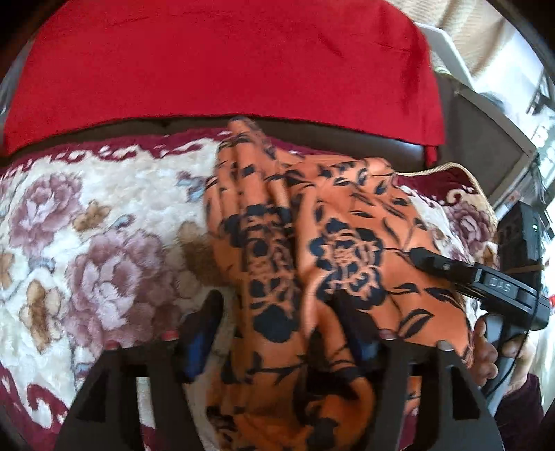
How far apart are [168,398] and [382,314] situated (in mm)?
120

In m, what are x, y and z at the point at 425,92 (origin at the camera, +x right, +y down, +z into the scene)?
(0.401, -0.394, 0.364)

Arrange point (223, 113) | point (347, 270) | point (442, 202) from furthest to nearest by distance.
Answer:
point (442, 202)
point (223, 113)
point (347, 270)

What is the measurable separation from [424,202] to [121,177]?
54.8 centimetres

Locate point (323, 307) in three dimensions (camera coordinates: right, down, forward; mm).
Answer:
(23, 34, 101)

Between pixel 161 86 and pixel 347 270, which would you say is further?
pixel 161 86

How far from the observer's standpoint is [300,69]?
1.002ft

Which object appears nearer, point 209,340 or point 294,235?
point 209,340

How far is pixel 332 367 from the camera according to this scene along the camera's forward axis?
7.7 centimetres

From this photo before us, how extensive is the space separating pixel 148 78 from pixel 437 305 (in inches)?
19.48

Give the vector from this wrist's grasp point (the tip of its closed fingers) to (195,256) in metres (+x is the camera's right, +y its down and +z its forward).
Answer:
(-0.069, -0.019, 0.041)

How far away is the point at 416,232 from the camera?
0.174 m

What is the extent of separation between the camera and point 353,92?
344 millimetres

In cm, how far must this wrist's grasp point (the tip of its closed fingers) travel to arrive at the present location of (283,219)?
4.6

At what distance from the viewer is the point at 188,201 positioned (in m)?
0.203

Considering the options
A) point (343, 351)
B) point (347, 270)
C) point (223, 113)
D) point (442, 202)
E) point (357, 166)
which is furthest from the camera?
point (442, 202)

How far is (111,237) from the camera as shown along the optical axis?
16.2 centimetres

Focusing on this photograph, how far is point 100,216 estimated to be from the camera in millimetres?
170

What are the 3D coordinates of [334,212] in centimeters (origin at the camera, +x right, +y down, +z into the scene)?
(4.1, -1.8, 14.7)

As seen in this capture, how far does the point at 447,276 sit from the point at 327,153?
1.031 ft

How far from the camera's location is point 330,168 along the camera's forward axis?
0.626ft

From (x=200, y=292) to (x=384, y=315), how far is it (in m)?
0.133

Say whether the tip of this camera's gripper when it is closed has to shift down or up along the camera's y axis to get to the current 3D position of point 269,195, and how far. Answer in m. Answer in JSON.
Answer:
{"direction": "up", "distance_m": 0.064}

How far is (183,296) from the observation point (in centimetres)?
15.1

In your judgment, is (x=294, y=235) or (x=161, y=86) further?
(x=161, y=86)

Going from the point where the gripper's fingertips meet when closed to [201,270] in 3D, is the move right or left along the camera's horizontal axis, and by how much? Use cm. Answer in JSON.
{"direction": "left", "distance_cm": 6.2}

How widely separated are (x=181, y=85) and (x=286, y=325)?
38.9 centimetres
